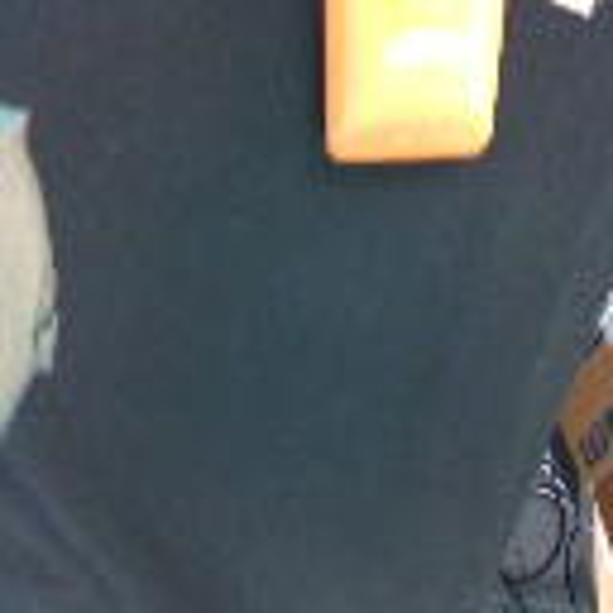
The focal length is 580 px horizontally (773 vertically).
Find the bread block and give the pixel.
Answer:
(414, 79)

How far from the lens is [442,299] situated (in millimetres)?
183

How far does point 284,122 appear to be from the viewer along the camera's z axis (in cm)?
16.6

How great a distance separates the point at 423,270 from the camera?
0.180 meters

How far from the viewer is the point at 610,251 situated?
0.177 metres

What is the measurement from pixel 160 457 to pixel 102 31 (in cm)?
10.5

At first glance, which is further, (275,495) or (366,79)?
(275,495)

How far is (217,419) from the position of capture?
19.9 centimetres

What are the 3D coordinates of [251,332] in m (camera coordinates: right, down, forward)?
(-0.018, 0.005, 0.188)

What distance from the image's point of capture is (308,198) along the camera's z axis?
0.567ft

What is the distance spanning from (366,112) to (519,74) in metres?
0.044

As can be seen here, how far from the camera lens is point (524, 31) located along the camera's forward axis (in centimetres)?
15.7

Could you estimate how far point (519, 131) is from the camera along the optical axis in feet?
0.543

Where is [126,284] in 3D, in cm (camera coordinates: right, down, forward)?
(-5.6, -0.6, 18.3)

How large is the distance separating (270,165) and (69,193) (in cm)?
6.0

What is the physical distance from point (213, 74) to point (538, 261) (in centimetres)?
10.5
